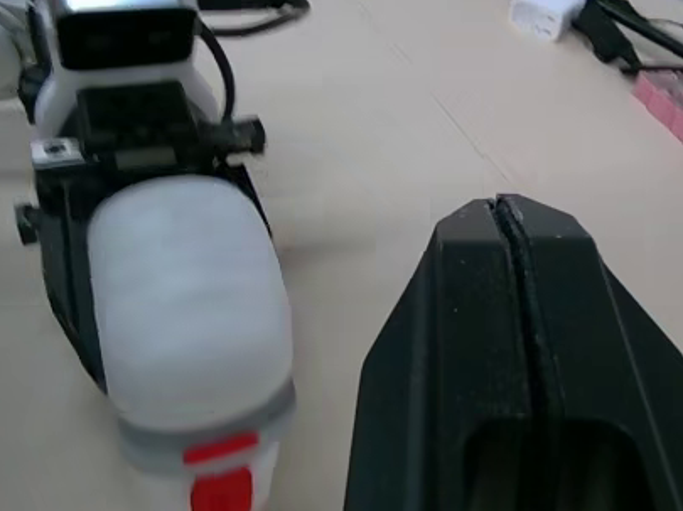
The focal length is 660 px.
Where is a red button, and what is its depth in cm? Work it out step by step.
Position in the image: (223, 503)
Edges: (190, 510), (252, 494)
Span in the image = √((252 - 190)² + (510 - 494)²) = 64 px
Real span ≈ 1.6 cm
Depth = focal length · real span / span in the image = 660 · 1.6 / 64 = 16.5 cm
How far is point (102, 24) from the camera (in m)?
0.20
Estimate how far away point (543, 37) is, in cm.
60.0
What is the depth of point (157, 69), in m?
0.23
